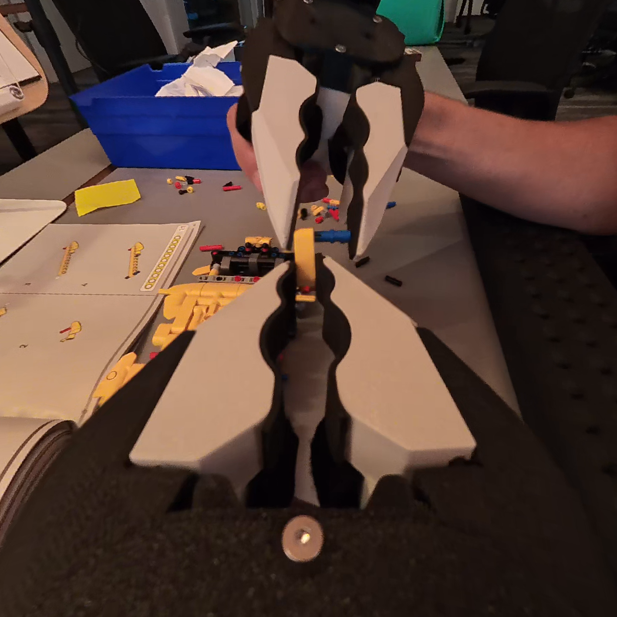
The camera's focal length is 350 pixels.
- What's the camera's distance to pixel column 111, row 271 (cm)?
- 35.4 cm.
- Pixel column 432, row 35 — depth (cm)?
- Depth: 111.7 cm.
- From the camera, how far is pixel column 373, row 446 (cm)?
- I'd say 6.9 cm.
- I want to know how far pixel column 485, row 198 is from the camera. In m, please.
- 0.313 m or so.
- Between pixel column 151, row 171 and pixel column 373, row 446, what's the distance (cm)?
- Looks like 57.5 cm.
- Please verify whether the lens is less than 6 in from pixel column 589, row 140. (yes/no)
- No.
